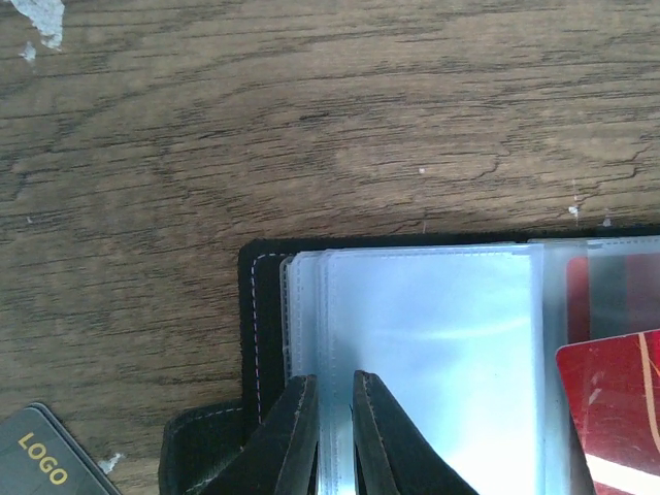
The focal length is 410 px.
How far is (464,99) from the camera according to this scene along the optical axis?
113mm

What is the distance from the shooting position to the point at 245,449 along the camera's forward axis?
0.199 feet

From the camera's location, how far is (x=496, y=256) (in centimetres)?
10.3

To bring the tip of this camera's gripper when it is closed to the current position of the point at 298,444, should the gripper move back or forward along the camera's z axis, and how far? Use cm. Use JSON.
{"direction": "back", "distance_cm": 3.0}

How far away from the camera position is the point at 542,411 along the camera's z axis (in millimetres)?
107

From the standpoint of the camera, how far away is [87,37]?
0.327 feet

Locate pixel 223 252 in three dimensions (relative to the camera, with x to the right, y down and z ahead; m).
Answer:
(-0.029, 0.000, 0.106)

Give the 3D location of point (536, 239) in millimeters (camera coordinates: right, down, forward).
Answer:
(59, -3, 117)

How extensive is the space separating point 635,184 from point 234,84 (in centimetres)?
12.1

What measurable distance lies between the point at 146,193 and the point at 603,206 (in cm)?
13.0

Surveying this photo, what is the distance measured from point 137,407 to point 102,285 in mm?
33

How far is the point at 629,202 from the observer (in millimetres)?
121

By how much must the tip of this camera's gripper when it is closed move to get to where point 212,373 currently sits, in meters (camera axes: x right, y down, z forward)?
(-0.033, -0.002, 0.011)

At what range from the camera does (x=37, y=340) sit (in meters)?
0.100

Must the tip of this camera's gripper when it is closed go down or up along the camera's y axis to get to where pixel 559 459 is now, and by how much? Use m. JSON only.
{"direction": "down", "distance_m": 0.022}

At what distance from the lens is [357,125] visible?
10.9cm

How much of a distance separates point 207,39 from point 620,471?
5.82 inches

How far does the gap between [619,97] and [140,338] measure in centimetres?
15.2

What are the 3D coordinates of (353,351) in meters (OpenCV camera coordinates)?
(0.005, 0.024, 0.099)

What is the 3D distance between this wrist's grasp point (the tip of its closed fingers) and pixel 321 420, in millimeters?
8

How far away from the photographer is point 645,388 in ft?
0.302
